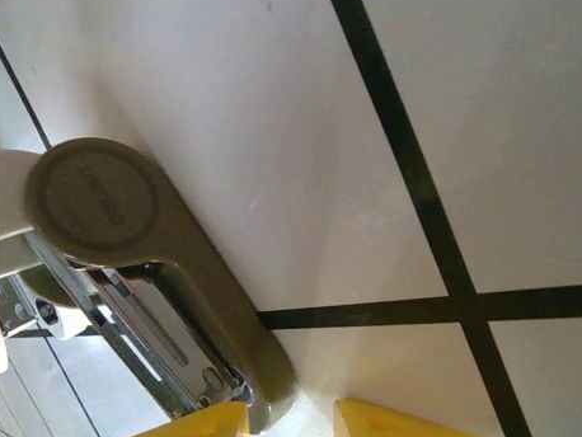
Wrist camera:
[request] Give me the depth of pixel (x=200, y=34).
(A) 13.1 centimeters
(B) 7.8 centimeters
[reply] (B) 7.8 centimeters
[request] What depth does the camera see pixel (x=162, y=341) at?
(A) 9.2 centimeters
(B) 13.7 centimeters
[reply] (A) 9.2 centimeters
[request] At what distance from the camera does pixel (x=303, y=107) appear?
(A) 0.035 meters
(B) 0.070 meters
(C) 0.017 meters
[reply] (B) 0.070 meters
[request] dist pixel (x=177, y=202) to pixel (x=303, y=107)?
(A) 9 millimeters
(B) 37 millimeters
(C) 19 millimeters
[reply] (B) 37 millimeters
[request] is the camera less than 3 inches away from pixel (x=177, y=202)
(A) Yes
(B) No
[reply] (B) No
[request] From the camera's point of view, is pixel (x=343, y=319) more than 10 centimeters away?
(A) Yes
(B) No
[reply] (B) No
